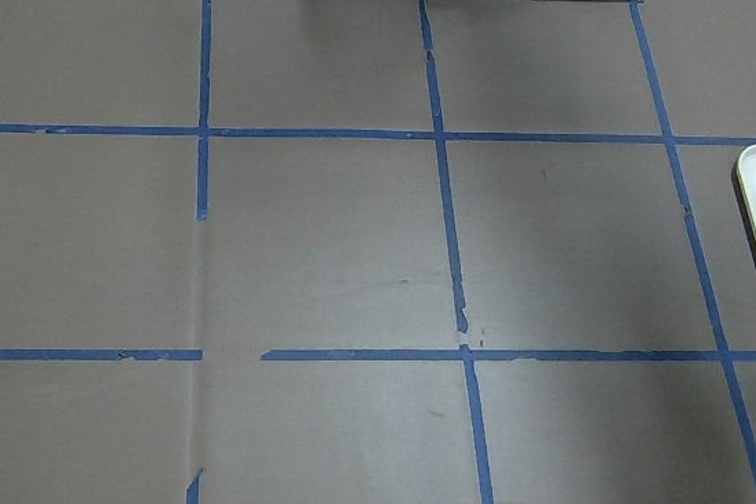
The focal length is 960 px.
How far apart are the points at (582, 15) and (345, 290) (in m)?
0.45
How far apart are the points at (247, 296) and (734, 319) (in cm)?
45.6
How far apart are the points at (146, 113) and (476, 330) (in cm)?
39.1
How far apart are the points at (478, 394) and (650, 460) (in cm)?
15.5
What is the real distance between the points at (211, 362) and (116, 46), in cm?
37.1
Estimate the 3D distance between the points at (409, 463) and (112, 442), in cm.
25.1
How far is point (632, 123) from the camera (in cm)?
99.9
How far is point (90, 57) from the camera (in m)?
1.01
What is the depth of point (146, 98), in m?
0.99
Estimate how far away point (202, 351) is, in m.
0.86
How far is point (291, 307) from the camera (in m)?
0.88
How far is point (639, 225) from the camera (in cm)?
94.2
